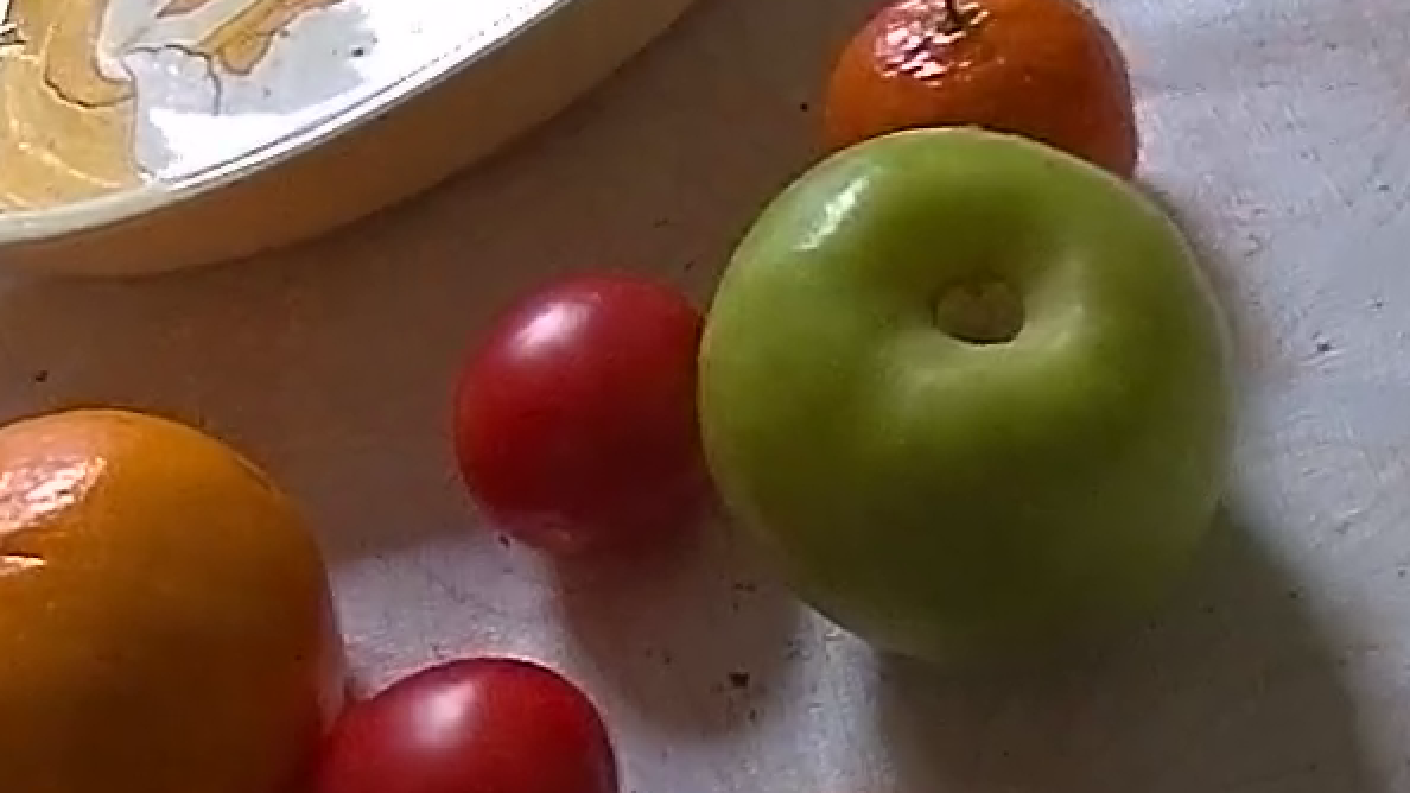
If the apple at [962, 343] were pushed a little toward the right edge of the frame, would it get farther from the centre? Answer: yes
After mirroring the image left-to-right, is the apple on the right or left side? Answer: left
